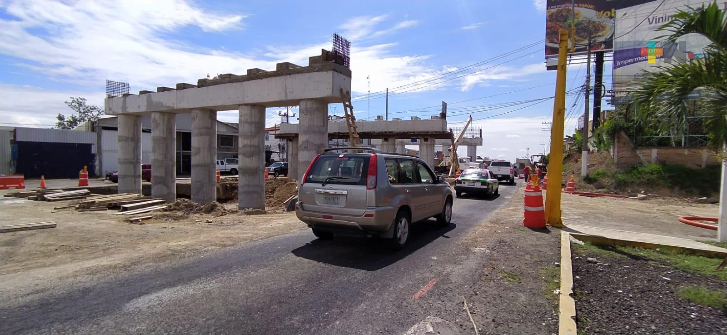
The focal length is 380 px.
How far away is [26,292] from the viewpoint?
421cm

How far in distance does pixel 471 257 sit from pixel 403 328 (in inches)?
112

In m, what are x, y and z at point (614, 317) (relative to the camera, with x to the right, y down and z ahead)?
(2.51, 1.51, 3.76)

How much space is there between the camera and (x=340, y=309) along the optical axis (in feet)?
12.9

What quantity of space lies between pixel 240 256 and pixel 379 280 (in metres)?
2.35

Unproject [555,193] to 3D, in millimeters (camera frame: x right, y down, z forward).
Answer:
(4422, 598, 8672)

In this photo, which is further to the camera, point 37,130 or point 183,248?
point 37,130

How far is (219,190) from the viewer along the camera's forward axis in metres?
22.1

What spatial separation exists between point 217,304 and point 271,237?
3.40 metres

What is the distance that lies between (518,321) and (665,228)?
29.0 feet

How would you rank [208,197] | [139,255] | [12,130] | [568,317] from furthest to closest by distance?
[12,130]
[208,197]
[139,255]
[568,317]

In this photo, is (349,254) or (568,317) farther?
(349,254)

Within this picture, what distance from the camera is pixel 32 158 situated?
3128 cm

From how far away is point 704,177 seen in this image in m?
18.0

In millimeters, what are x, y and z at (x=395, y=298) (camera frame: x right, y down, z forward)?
(363, 1481, 4250)

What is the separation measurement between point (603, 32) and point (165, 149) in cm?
3718

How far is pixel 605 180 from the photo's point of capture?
2156 centimetres

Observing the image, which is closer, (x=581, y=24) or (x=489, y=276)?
(x=489, y=276)

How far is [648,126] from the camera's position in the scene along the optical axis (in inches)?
244

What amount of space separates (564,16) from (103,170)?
151ft

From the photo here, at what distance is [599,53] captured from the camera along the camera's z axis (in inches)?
1340

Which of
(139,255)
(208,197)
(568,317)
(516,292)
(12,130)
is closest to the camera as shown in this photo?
(568,317)

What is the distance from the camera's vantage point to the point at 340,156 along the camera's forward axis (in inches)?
255
